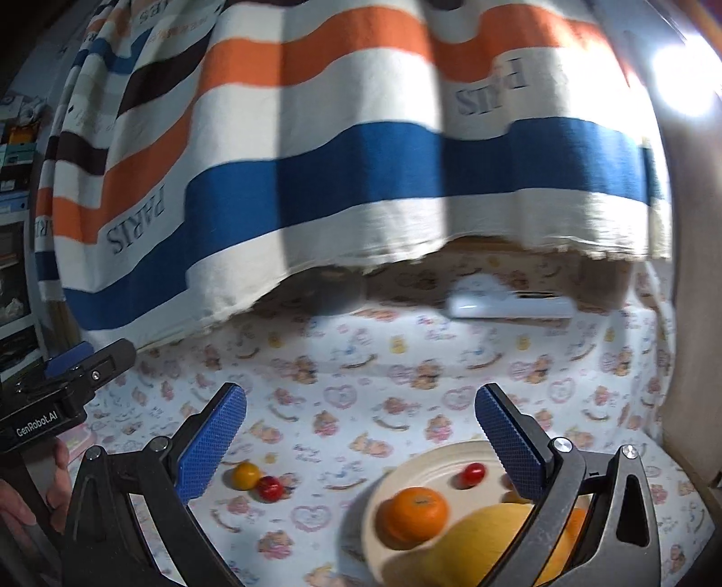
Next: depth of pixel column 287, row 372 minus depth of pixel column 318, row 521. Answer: 11.7 cm
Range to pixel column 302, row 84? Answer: 19.4 cm
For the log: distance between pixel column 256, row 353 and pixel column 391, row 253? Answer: 19.6 cm
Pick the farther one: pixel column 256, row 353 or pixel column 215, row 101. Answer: pixel column 256, row 353
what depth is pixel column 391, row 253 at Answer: 20.0 cm
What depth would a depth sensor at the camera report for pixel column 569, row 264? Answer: 32.7 cm
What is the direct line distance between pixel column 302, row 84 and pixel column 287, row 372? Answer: 30.3 cm
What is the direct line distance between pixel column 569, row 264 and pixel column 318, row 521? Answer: 45.1 cm
